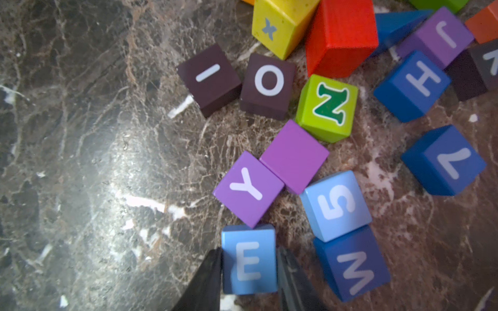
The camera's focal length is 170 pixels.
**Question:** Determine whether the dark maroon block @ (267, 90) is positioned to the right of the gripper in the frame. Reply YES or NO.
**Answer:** YES

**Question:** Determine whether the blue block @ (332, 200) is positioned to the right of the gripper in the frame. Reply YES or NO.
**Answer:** YES

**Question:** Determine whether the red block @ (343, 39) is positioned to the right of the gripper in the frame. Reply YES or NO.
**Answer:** YES

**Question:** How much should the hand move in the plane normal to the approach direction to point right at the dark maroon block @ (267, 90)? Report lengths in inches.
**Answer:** right 0.5in, up 3.0in

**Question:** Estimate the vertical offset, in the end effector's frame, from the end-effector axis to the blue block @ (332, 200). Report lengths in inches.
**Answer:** up 1.0in

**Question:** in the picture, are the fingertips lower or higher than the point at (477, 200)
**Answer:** lower

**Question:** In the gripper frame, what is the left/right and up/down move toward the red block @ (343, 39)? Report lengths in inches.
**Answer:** right 2.0in, up 3.9in

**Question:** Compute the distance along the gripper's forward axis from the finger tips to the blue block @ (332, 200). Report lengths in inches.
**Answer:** 0.6in

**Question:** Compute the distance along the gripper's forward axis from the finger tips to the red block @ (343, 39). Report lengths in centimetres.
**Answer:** 4.9cm

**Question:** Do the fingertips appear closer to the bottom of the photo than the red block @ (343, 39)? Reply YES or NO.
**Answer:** YES

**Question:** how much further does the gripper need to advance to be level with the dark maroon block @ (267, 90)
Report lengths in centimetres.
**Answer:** 4.8cm

